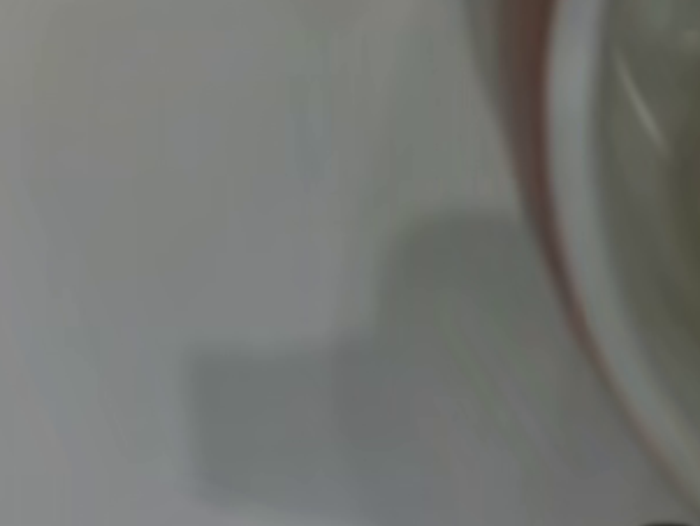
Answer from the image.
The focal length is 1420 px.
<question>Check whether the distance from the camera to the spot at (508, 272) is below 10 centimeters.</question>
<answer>No</answer>
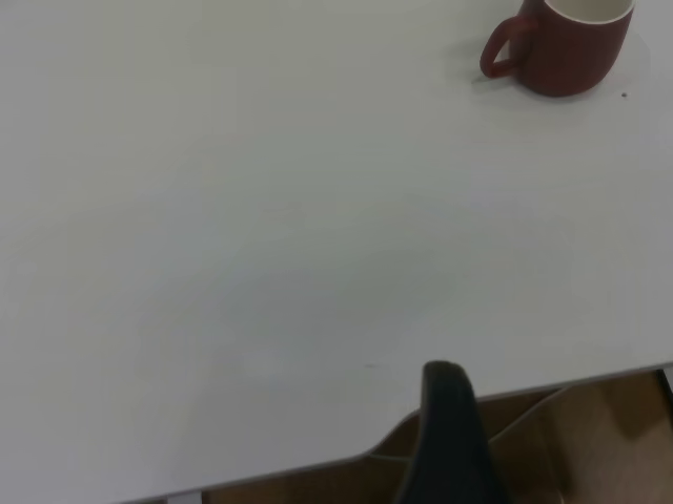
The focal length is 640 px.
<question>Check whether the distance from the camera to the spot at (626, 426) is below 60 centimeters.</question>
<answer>No</answer>
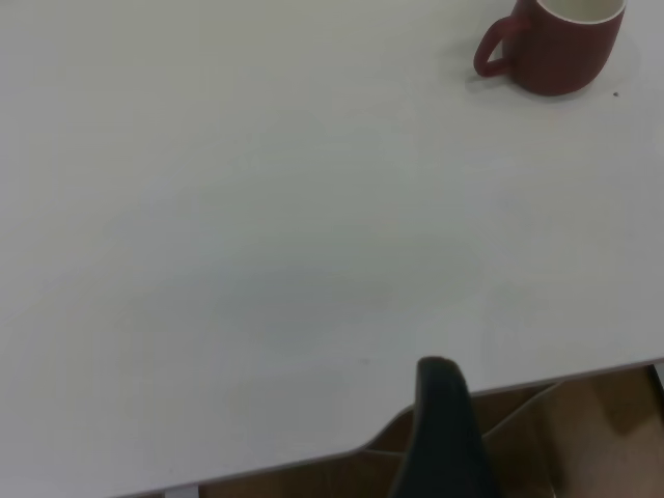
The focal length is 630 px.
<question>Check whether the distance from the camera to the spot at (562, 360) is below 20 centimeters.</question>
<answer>No</answer>
